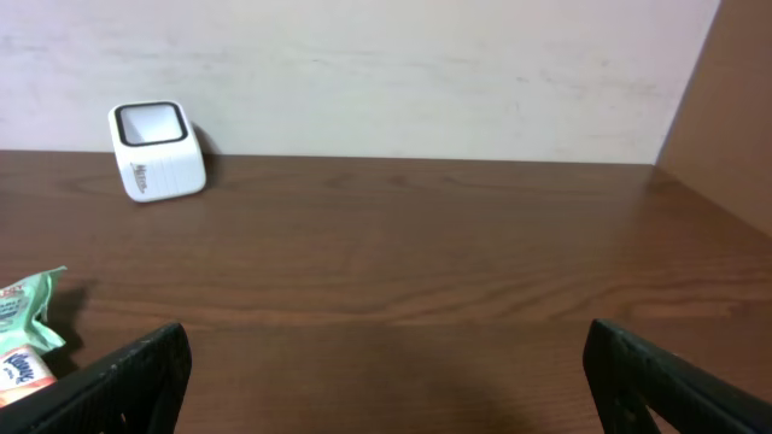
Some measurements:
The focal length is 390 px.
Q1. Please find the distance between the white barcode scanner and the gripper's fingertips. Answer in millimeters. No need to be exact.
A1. 436 mm

